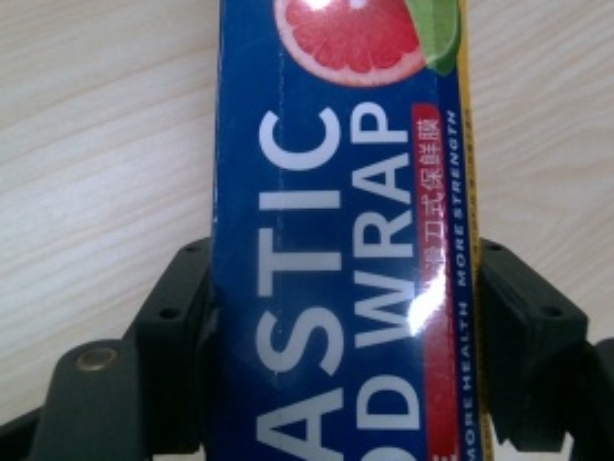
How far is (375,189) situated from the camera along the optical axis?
0.283 feet

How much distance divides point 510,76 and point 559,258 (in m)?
0.089

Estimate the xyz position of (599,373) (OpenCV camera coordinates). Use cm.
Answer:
(4.0, 1.9, 6.5)

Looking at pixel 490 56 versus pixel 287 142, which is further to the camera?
pixel 490 56

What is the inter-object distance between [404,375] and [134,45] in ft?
0.542

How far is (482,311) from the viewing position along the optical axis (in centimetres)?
8.5

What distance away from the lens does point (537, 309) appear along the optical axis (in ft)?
0.238

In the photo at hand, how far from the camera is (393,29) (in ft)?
0.309

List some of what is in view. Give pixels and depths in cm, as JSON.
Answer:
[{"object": "long blue cardboard plastic-wrap box", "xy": [338, 251], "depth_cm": 8.4}]

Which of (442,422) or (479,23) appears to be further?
(479,23)

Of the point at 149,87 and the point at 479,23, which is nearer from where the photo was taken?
the point at 149,87

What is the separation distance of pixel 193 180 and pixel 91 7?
7.5 cm

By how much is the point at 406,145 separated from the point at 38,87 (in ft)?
0.497

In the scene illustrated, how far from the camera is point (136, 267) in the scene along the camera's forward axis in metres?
0.184

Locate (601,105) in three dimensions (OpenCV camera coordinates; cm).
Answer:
(14.5, -6.2, 24.1)

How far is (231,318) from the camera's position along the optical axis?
8.2 centimetres

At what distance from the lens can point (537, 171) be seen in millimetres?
231

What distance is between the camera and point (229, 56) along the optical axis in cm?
9.4
